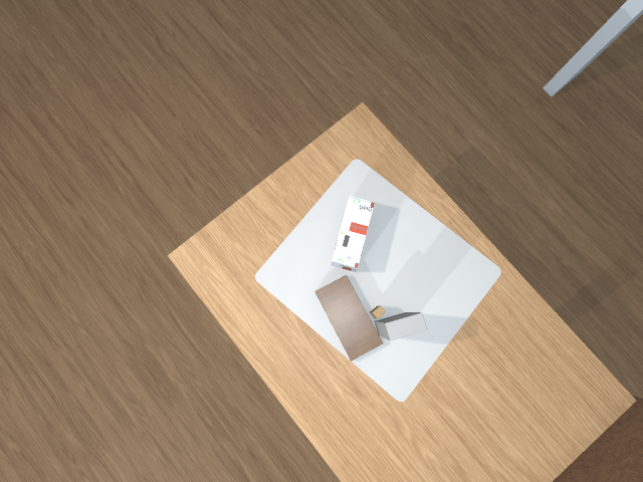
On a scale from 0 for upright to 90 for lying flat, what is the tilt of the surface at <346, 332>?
90 degrees
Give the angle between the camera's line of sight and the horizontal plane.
80 degrees
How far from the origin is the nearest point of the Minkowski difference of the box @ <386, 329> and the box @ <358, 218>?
14 cm
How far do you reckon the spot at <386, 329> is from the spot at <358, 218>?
28 cm
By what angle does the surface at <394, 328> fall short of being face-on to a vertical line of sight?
0 degrees
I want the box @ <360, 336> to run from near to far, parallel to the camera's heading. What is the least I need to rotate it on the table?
23 degrees
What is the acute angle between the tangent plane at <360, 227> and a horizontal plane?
0 degrees
